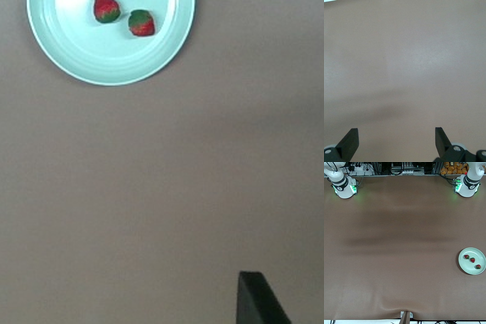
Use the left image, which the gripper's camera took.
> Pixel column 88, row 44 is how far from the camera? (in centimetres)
57.5 centimetres
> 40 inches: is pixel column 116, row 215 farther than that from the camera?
no
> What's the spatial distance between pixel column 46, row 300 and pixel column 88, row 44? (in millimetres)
366 millimetres
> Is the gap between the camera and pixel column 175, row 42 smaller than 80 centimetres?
yes
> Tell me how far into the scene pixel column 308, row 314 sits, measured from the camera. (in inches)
27.9 inches
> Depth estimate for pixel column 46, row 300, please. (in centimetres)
68.3 centimetres
